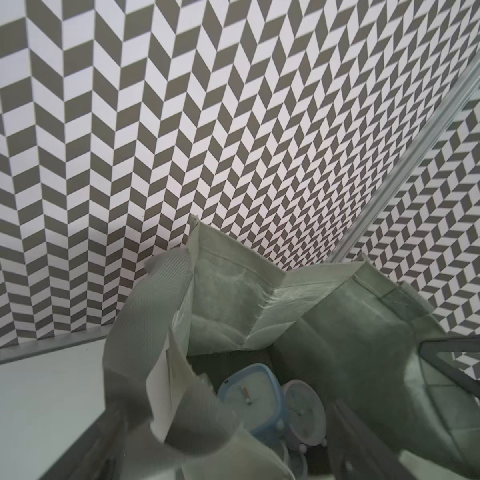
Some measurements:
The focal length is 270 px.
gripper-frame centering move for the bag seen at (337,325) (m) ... right: 0.173 and down: 0.154
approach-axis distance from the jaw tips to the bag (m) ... 0.208
